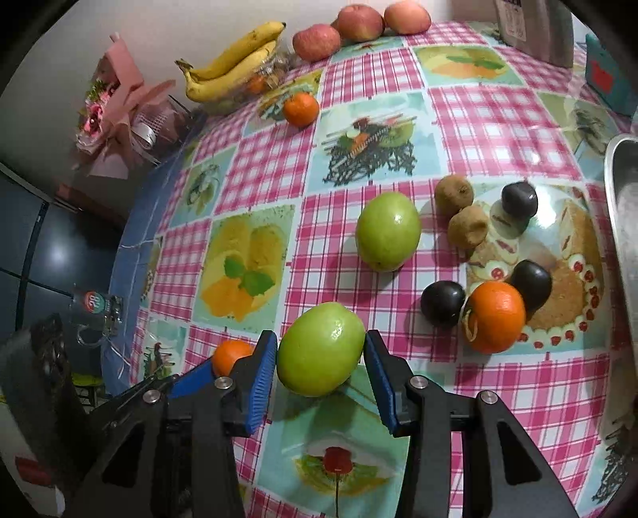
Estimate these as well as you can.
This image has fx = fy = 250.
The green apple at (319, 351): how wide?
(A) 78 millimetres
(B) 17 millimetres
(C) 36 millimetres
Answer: C
